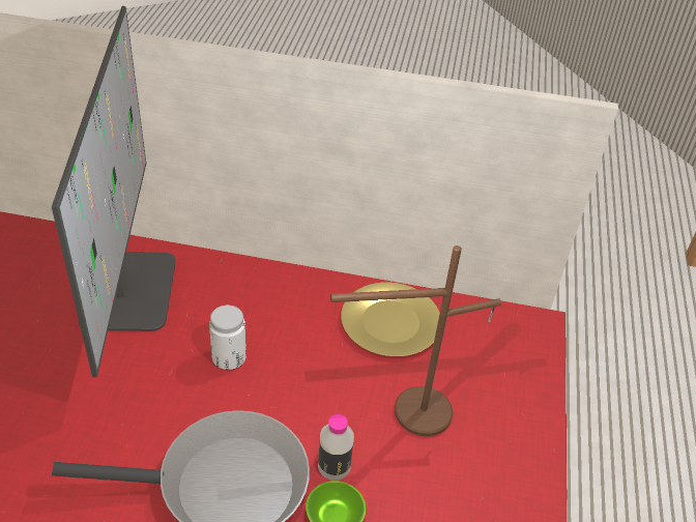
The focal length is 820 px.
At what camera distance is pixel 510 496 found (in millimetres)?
1369

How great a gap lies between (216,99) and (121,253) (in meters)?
0.405

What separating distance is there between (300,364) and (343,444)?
270 millimetres

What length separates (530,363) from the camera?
1.585 meters

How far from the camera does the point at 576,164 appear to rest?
1.675 metres

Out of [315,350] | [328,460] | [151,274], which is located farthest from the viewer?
[151,274]

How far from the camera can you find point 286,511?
1.305m

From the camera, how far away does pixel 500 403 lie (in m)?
1.510

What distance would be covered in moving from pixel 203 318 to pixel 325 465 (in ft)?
1.406

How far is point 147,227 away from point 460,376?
0.909m

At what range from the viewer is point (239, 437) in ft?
4.636

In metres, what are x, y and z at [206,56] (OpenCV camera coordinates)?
(-0.290, -0.419, 1.666)

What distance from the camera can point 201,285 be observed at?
5.517ft

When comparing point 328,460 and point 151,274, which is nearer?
point 328,460

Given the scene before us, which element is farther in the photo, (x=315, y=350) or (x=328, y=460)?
(x=315, y=350)

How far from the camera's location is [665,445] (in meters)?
2.558

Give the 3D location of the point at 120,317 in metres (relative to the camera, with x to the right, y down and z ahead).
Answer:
(-0.445, 0.111, 1.590)

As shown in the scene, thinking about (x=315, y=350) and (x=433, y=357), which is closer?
(x=433, y=357)

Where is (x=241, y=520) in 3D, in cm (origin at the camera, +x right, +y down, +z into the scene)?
(-16.9, 41.4, 130.0)

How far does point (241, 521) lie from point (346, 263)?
0.813 m

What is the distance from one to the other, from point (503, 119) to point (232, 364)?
2.355 feet

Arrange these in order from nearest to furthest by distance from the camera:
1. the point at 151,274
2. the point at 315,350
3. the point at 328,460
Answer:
the point at 328,460 → the point at 315,350 → the point at 151,274

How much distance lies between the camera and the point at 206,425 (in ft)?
4.562
